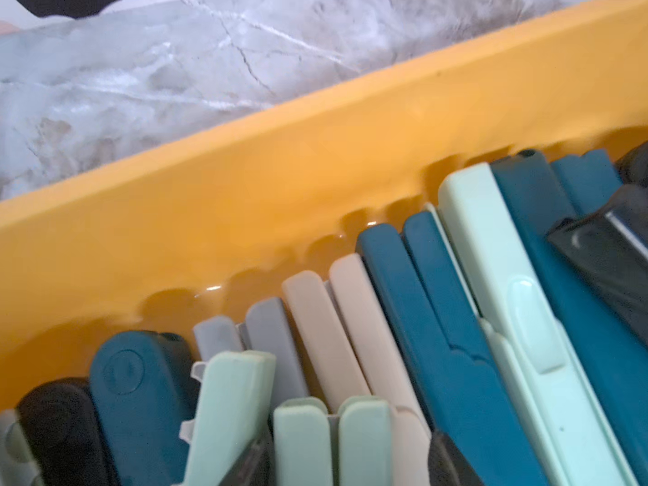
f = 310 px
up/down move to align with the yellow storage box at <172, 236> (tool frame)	0.05 meters up
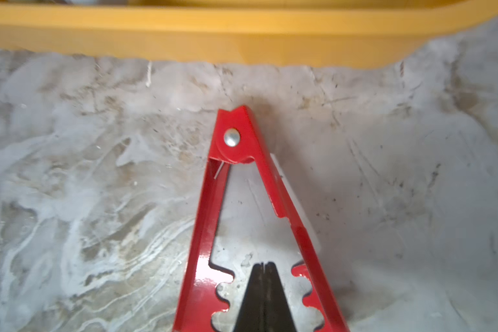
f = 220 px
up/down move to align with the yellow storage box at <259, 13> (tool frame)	0.09 meters up
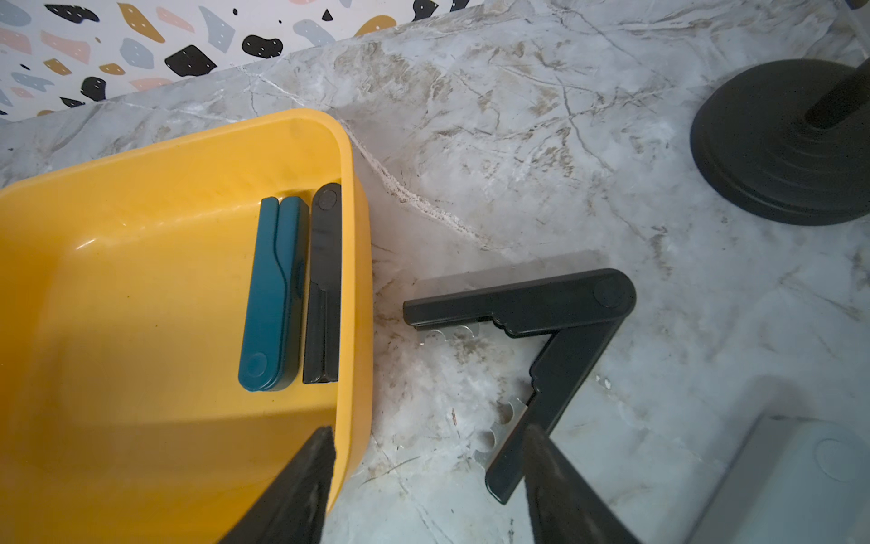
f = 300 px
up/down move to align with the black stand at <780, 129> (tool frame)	0.08 meters up
